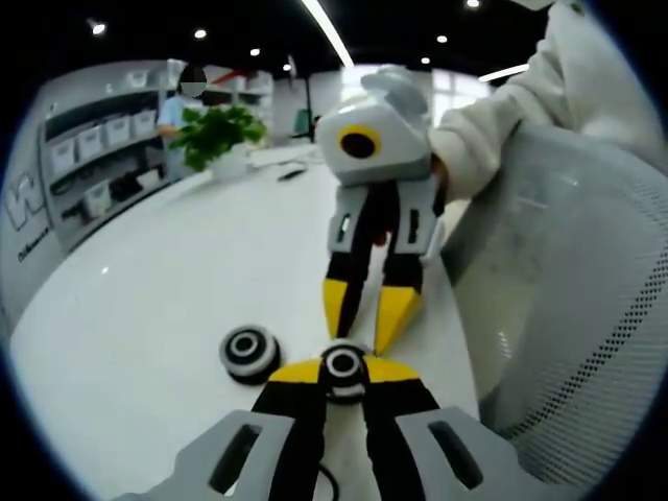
The surface at column 399, row 145 — depth in mm? Just the number.

119

please estimate depth for the surface at column 340, row 91
Give it in mm. Just the number.

3845

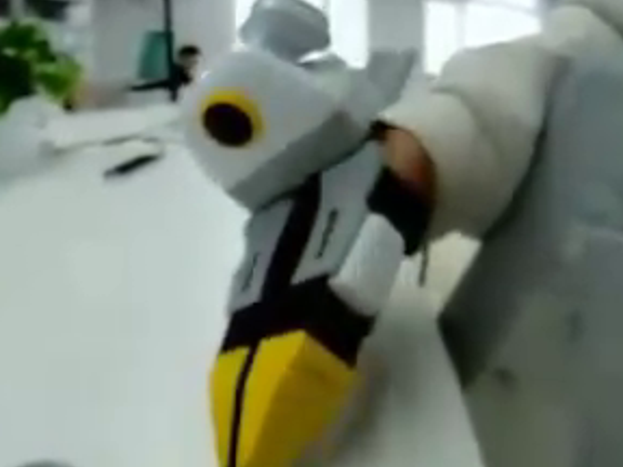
The surface at column 360, row 258 — depth in mm? Just the number.

149

please estimate depth for the surface at column 358, row 180
Give it in mm. Just the number.

174

